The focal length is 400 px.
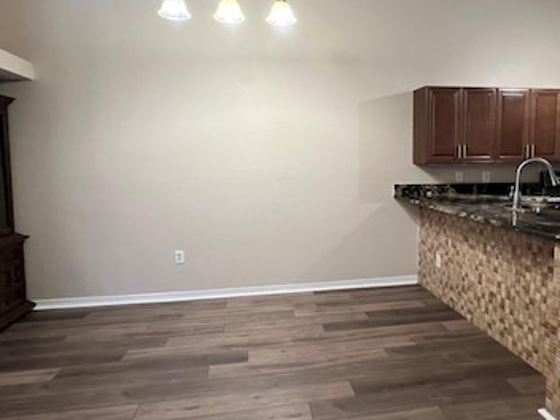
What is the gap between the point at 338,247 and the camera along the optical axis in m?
4.04

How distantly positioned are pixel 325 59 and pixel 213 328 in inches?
105

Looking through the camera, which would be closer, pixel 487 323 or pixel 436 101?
pixel 487 323

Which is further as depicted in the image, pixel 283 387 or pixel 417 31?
pixel 417 31

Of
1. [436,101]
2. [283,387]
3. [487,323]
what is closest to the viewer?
[283,387]

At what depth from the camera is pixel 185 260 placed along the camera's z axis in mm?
3963

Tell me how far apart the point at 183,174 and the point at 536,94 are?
359cm

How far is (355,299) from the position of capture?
372cm

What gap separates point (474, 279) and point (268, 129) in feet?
7.49

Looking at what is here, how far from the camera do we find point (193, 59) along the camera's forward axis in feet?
12.2

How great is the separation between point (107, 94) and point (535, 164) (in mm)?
4384

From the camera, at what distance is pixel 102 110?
3.75 metres

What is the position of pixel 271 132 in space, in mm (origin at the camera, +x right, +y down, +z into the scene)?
(-55, -760, 3850)

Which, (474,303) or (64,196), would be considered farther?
(64,196)

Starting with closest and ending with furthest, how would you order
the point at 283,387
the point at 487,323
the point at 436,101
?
the point at 283,387
the point at 487,323
the point at 436,101

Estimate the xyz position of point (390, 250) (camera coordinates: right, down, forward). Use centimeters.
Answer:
(119, 42, 408)

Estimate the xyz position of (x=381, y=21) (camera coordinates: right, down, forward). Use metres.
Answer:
(1.03, -1.90, 3.80)

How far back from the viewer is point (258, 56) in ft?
12.3

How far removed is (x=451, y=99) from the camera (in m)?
3.64

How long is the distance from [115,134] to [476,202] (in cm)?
335

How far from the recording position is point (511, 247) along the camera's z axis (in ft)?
8.16

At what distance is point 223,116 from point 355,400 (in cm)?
269

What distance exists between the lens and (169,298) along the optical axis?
3979 millimetres
